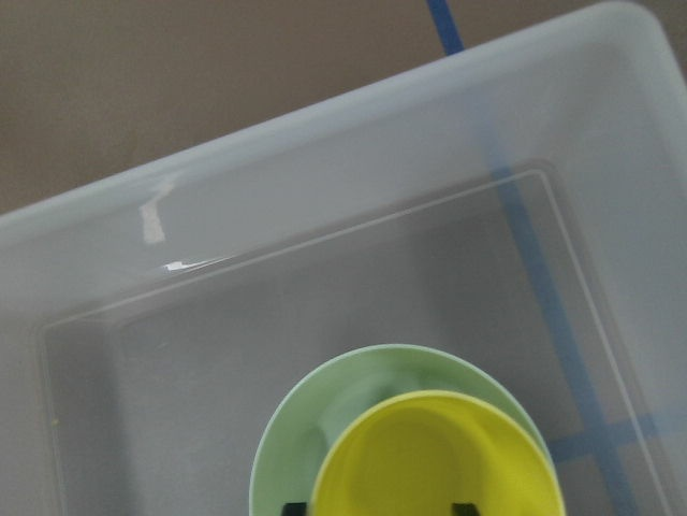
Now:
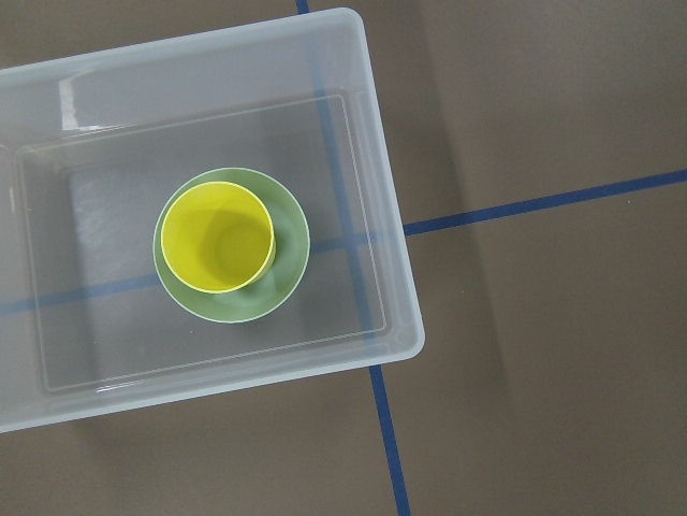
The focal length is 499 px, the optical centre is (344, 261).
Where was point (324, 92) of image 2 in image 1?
[509, 171]
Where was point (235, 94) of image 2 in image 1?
[358, 199]
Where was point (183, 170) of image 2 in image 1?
[282, 334]
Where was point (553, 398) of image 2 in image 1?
out of view
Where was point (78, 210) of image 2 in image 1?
[127, 416]
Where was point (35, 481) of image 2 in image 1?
out of view
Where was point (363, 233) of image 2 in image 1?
[627, 425]
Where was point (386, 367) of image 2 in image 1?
out of view
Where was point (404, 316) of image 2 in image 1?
out of view
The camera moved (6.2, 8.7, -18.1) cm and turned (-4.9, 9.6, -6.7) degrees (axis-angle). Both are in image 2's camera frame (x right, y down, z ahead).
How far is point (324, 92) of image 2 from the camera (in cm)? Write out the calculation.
Same point in image 1: (509, 171)
Lens distortion: small
Without the rotation = (509, 171) rotated by (4.9, -9.6, 6.7) degrees = (434, 146)
Parallax in x = 434 - 324 = 110 px
Pixels from centre = 434 - 344 = 90 px
Depth = (focal length · move right - pixels from centre · move ahead) / parallax = (499 · 6.2 - 90 · (-18.1)) / 110 = (3093.8 - (-1629)) / 110 = 4722.8 / 110 = 42.9 cm
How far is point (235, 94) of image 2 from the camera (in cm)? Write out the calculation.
Same point in image 1: (358, 199)
Lens distortion: small
Without the rotation = (358, 199) rotated by (4.9, -9.6, 6.7) degrees = (284, 152)
Parallax in y = 152 - 94 = 58 px
Pixels from centre = 152 - 261 = -109 px
Depth = (focal length · move down - pixels from centre · move ahead) / parallax = (499 · 8.7 - (-109) · (-18.1)) / 58 = (4341.3 - 1972.9) / 58 = 2368.4 / 58 = 40.8 cm
